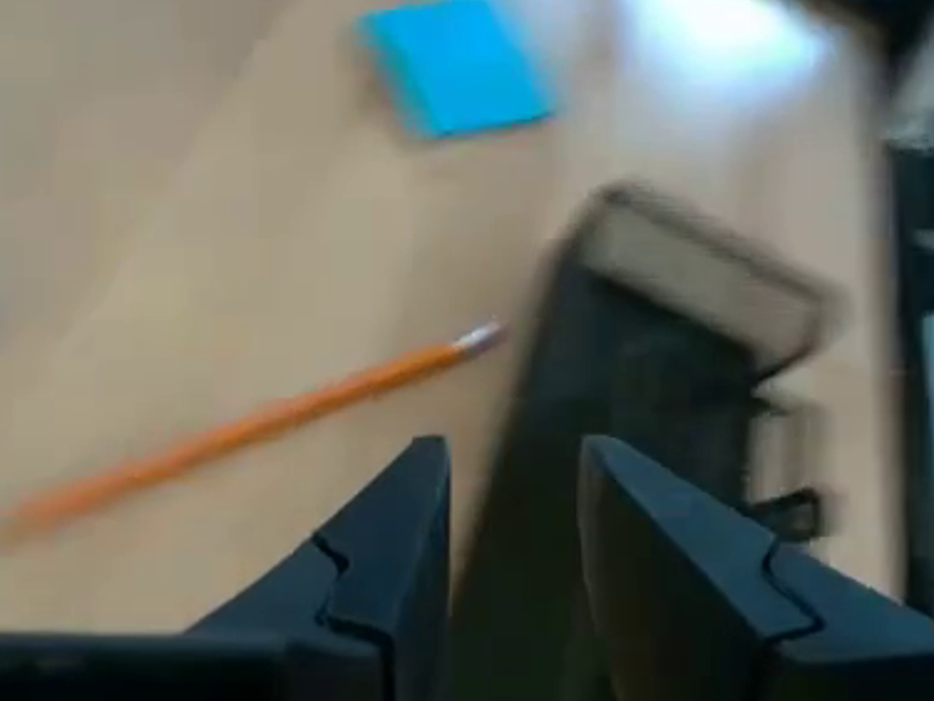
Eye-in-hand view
1. Which way, up or down in the wrist camera picture, should the jaws move so they point straight at the orange pencil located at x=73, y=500?
down
2. Tell me whether the jaws would still fall short of the orange pencil once pushed 5 cm along their axis.
yes
3. Is the orange pencil left or right of the gripper, and by how much (cm)? Digits only. Positive means left.
11.1
